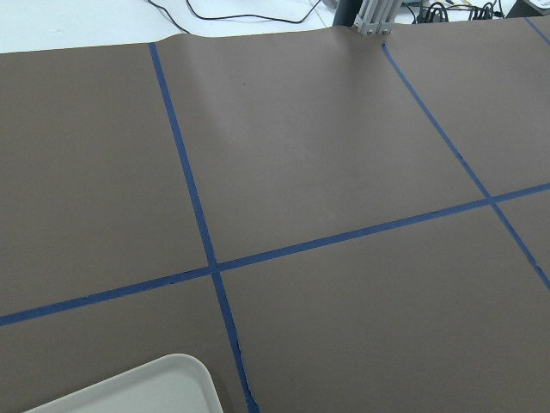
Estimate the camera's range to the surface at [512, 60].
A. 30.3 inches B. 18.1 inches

A

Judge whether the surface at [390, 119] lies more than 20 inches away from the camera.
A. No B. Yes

B

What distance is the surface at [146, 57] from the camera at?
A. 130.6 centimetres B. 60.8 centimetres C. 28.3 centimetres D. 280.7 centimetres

B

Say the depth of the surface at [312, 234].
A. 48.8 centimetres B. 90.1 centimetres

A

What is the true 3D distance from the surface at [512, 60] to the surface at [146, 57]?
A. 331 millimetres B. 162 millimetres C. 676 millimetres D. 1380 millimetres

C

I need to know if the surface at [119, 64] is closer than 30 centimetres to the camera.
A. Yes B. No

B

